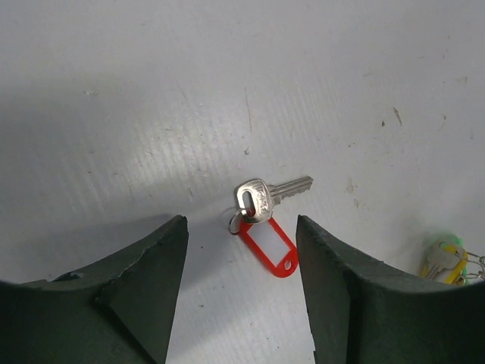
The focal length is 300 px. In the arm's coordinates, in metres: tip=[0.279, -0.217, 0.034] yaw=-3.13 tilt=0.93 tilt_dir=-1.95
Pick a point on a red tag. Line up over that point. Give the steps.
Red tag: pixel (267, 241)
Going straight down, the gripper lands at: (229, 216)
Offset right in the image ≈ 0.024 m
Offset up in the image ≈ -0.017 m
Image right, in the arm's axes = (cos(yaw), sin(yaw)) = (cos(-3.13), sin(-3.13)) = (-1.000, -0.012)
Image up, in the arm's axes = (-sin(yaw), cos(yaw)) = (0.012, -1.000)
Move = offset right × image right + offset up × image up = 0.024 × (-1.000, -0.012) + (-0.017) × (0.012, -1.000) = (-0.024, 0.017) m
Target = tip + move = (0.279, -0.217) + (-0.024, 0.017) = (0.255, -0.200) m
Distance to move = √((-0.024)² + 0.017²) = 0.029 m
Lined up to begin with (within 0.02 m)? 0.029 ≥ 0.02, so no
